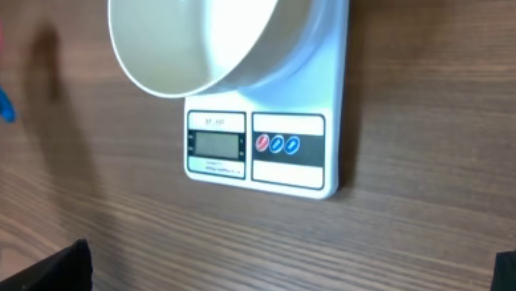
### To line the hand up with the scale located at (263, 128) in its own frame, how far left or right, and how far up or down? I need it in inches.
left 1.1 in / down 3.2 in

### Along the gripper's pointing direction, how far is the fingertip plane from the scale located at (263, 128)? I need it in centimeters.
23.2 cm

